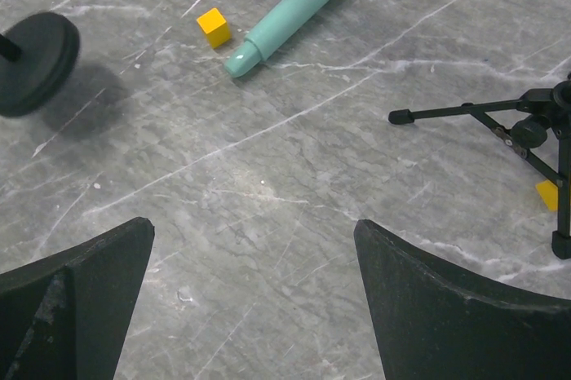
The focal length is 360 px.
Prompt: From the jaws, how far left or right is the stand at [33, 57]? A rough figure will do. Answer in a sentence.
Response: The horizontal offset in the image from the tool tip to the stand at [33, 57] is 21 centimetres left.

Prompt: What is the forward (approach-axis) distance from the jaw tips to the stand at [33, 57]? A rough figure will do. Answer in a sentence.
Response: The approach depth from the fingertips to the stand at [33, 57] is about 21 centimetres.

Prompt: In the direction the gripper is pointing, how far off is the tripod at [554, 106]? A rough figure will do. Answer in a sentence.
Response: Along where the gripper points, the separation between its tips and the tripod at [554, 106] is 11 centimetres.

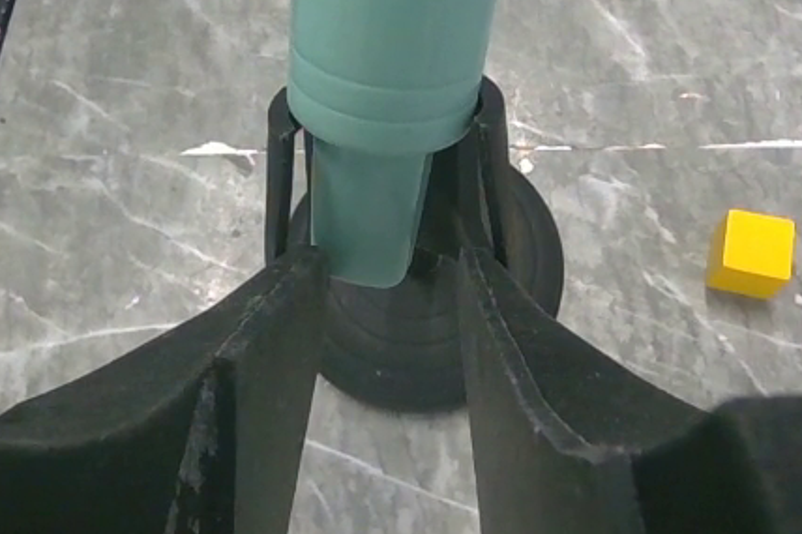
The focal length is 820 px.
Prompt: What is the forward (approach-axis) distance from the jaw tips to the clip stand at [390, 349]? A rough figure will do. Answer in a sentence.
Response: The approach depth from the fingertips to the clip stand at [390, 349] is about 6 centimetres.

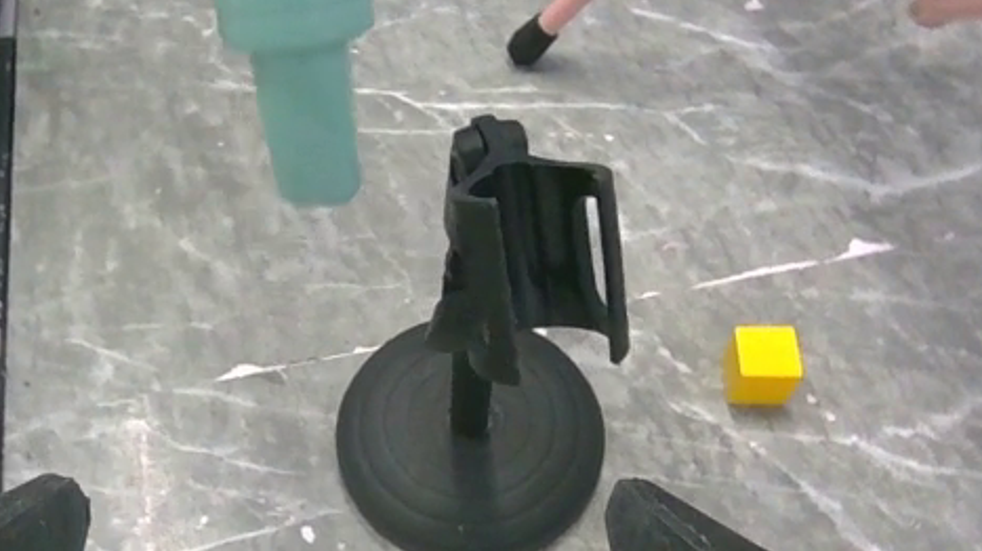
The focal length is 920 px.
Prompt: What is the forward (approach-axis) distance from the jaw tips to the clip stand at [472, 421]? A rough figure will do. Answer in a sentence.
Response: The approach depth from the fingertips to the clip stand at [472, 421] is about 15 centimetres.

